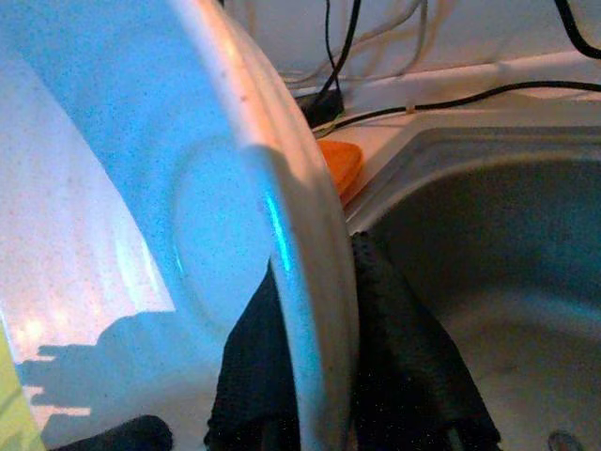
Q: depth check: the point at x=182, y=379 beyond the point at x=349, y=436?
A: yes
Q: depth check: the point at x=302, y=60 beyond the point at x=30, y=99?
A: yes
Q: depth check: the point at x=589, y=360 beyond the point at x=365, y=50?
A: no
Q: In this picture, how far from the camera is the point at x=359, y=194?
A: In this image, the depth of the point at x=359, y=194 is roughly 35.5 cm.
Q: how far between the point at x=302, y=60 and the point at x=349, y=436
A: As the crow flies, the point at x=302, y=60 to the point at x=349, y=436 is 52.6 cm.
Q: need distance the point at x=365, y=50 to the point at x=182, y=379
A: distance from the point at x=365, y=50 to the point at x=182, y=379 is roughly 42.3 cm
